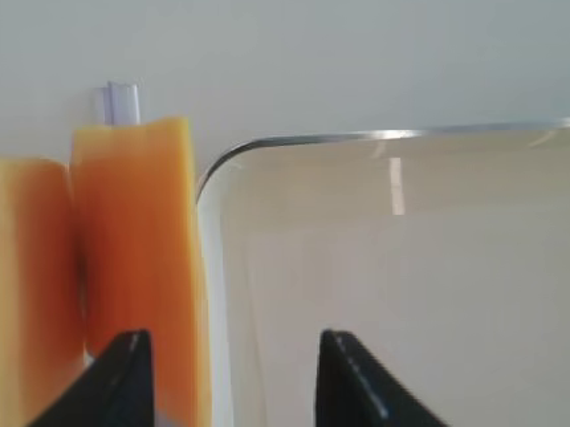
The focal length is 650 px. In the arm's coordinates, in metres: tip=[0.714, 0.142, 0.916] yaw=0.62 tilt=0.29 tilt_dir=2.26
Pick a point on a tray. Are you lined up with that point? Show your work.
Tray: at (443, 291)
Spot straight below the gripper: (238, 253)
Error right in the image ≈ 0.078 m
Error up in the image ≈ -0.014 m
Image right, in the arm's axes = (cos(yaw), sin(yaw)) = (cos(0.62), sin(0.62)) = (0.814, 0.581)
Image up, in the arm's axes = (-sin(yaw), cos(yaw)) = (-0.581, 0.814)
Move = error right × image right + error up × image up = 0.078 × (0.814, 0.581) + (-0.014) × (-0.581, 0.814) = (0.072, 0.034) m
Goal = tip + move = (0.714, 0.142) + (0.072, 0.034) = (0.786, 0.176) m
Length of the move = √(0.072² + 0.034²) = 0.080 m
Lined up (within 0.02 m)? 0.080 ≥ 0.02, so no
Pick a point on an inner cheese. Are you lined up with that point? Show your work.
Inner cheese: at (139, 251)
Spot straight below the gripper: (238, 253)
Error right in the image ≈ -0.028 m
Error up in the image ≈ 0.011 m
Image right, in the arm's axes = (cos(yaw), sin(yaw)) = (cos(0.62), sin(0.62)) = (0.814, 0.581)
Image up, in the arm's axes = (-sin(yaw), cos(yaw)) = (-0.581, 0.814)
Move = error right × image right + error up × image up = -0.028 × (0.814, 0.581) + 0.011 × (-0.581, 0.814) = (-0.029, -0.007) m
Goal = tip + move = (0.714, 0.142) + (-0.029, -0.007) = (0.685, 0.135) m
Length of the move = √((-0.029)² + (-0.007)²) = 0.030 m
Lined up (within 0.02 m)? 0.030 ≥ 0.02, so no
